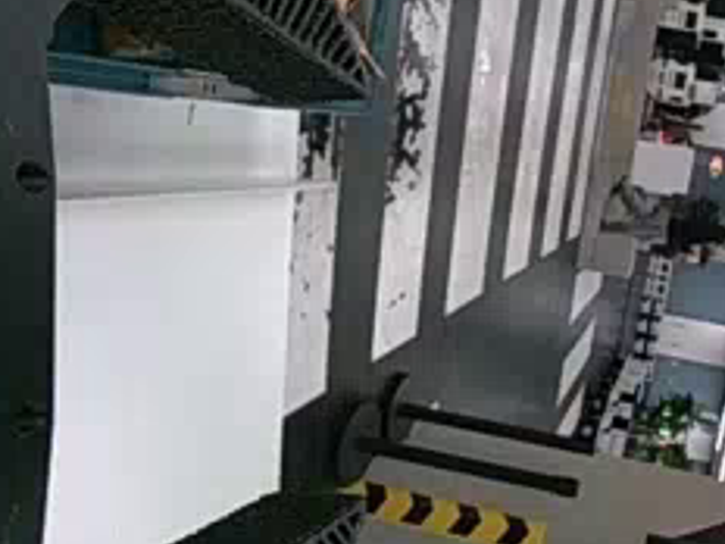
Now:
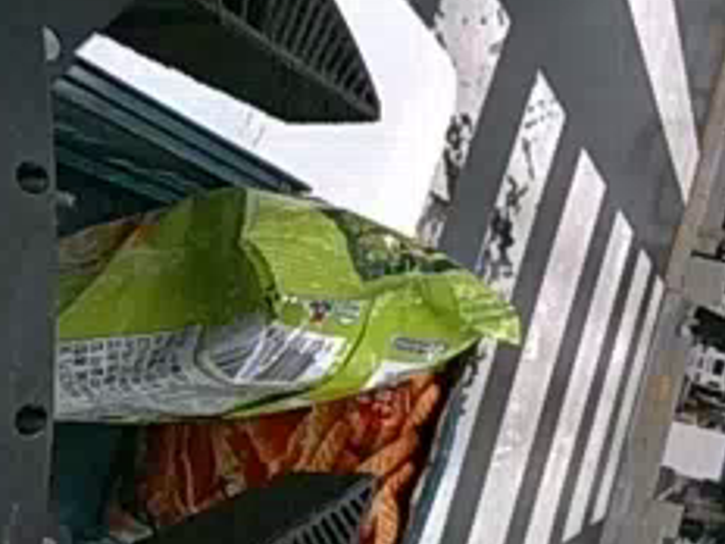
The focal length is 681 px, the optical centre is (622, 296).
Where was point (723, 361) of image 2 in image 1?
[684, 73]
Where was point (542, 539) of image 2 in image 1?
[522, 253]
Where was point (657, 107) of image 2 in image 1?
out of view
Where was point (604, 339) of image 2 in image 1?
[558, 51]
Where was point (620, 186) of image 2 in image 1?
out of view
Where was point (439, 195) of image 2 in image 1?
out of view
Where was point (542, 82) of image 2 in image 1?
out of view
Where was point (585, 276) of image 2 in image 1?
out of view
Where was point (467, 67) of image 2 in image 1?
out of view
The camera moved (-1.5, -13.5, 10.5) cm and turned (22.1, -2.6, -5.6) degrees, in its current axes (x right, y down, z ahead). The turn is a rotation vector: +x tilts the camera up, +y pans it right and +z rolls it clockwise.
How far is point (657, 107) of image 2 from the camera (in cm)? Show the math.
Match in image 1: out of view, so can't triangulate
Estimated depth ≈ 456.6 cm
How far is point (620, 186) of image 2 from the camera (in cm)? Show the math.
Match in image 1: out of view, so can't triangulate
Estimated depth ≈ 416.0 cm
